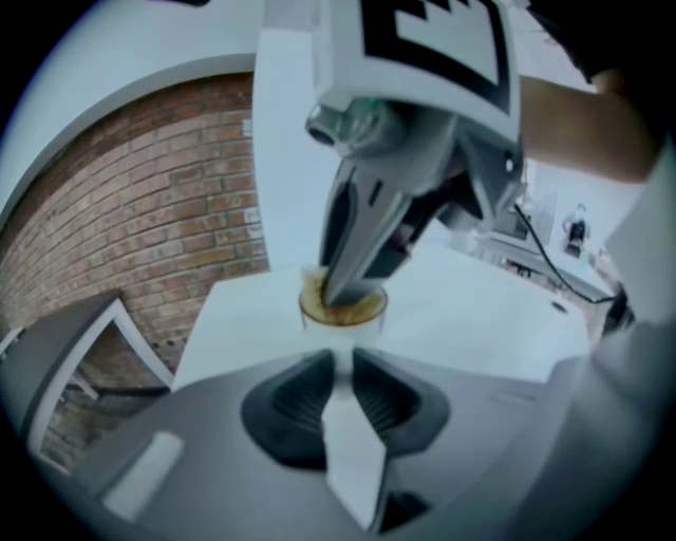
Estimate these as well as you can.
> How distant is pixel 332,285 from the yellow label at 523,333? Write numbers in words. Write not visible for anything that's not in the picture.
not visible
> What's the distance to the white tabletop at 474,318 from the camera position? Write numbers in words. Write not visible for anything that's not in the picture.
Twenty-two centimetres
